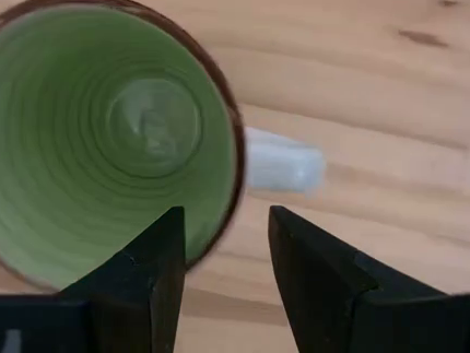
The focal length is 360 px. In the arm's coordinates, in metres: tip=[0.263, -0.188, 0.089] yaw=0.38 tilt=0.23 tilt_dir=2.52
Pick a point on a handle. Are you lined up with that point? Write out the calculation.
Handle: at (286, 164)
Where the gripper would land: (238, 161)
Gap right in the image ≈ 0.029 m
Gap up in the image ≈ -0.002 m
Image right, in the arm's axes = (cos(yaw), sin(yaw)) = (cos(0.38), sin(0.38)) = (0.929, 0.371)
Image up, in the arm's axes = (-sin(yaw), cos(yaw)) = (-0.371, 0.929)
Move = gap right * image right + gap up * image up = 0.029 * (0.929, 0.371) + (-0.002) * (-0.371, 0.929) = (0.028, 0.009) m
New position = tip + move = (0.263, -0.188) + (0.028, 0.009) = (0.291, -0.179) m
Length of the move = sqrt(0.028^2 + 0.009^2) = 0.029 m
Lined up (within 0.02 m)? 0.029 >= 0.02, so no
